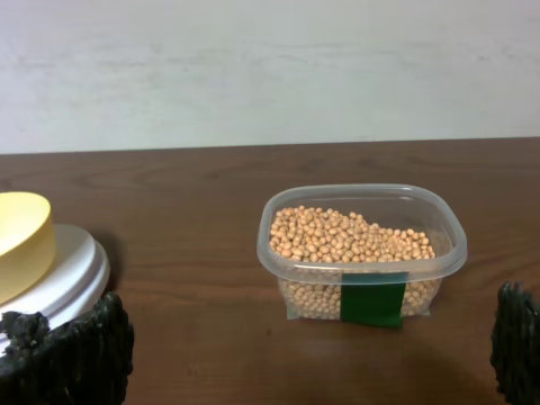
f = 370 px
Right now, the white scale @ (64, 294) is 269 mm from the gripper tips.
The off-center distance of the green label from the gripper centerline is 48 mm right.
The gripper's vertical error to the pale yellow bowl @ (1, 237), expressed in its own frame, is 92 mm down.
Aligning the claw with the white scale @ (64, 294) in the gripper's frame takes 189 mm left and 113 mm down.
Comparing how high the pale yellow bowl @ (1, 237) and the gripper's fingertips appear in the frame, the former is higher.
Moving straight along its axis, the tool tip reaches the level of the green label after 141 mm.
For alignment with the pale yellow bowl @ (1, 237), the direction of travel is left.
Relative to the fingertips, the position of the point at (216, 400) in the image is lower.
